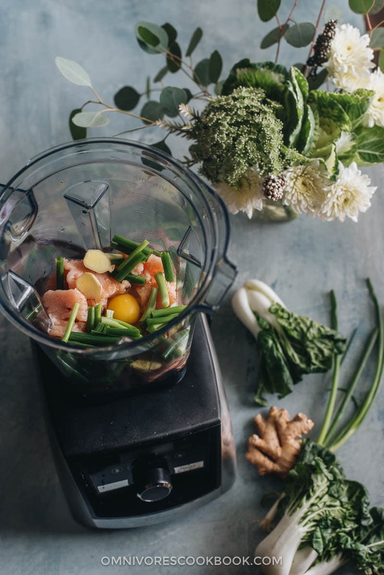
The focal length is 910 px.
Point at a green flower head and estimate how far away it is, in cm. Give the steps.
Position in the image: (238, 136)
Edges: (202, 174), (272, 101)
Size in the image = √((272 - 202)² + (174 - 101)²) = 101 px
Actual size ≈ 11.3 cm
Distance = focal length · actual size / size in the image = 910 · 11.3 / 101 = 101.8 cm
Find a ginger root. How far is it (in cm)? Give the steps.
Position in the image: (277, 441)
Edges: (258, 473), (297, 413)
Size in the image = √((297 - 258)² + (473 - 413)²) = 72 px
Actual size ≈ 8.9 cm
Distance = focal length · actual size / size in the image = 910 · 8.9 / 72 = 112.5 cm
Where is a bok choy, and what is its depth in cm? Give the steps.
Position in the image: (284, 340)
Edges: (242, 286), (309, 372)
Size in the image = √((309 - 242)² + (372 - 286)²) = 109 px
Actual size ≈ 14.1 cm
Distance = focal length · actual size / size in the image = 910 · 14.1 / 109 = 117.7 cm
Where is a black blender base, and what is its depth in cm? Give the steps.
Position in the image: (143, 444)
Edges: (57, 468), (229, 418)
Size in the image = √((229 - 57)² + (468 - 418)²) = 179 px
Actual size ≈ 19.3 cm
Distance = focal length · actual size / size in the image = 910 · 19.3 / 179 = 98.1 cm
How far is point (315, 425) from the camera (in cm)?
118.5
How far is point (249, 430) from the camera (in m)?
1.177
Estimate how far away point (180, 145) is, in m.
1.261
